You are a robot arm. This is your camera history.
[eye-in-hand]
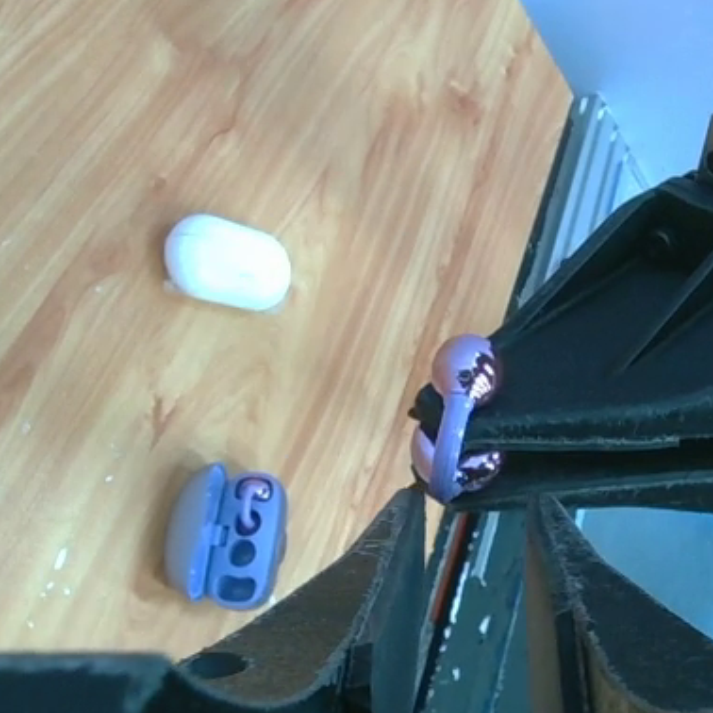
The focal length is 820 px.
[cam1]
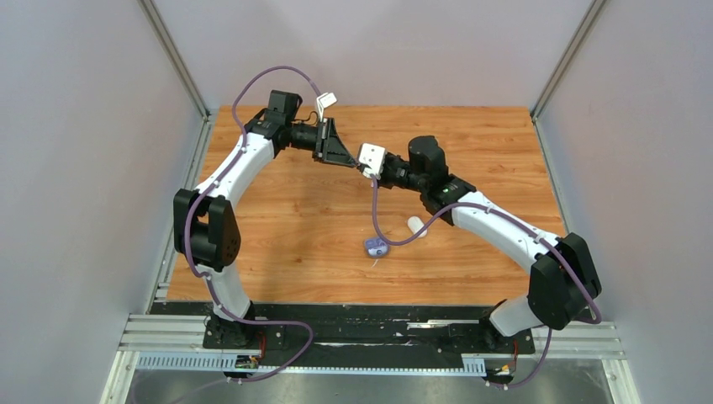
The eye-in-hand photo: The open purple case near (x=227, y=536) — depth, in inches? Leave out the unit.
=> 14.7
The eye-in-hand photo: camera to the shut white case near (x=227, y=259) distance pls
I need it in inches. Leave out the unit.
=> 15.1
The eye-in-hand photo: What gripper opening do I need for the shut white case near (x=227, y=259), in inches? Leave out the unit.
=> 1.6
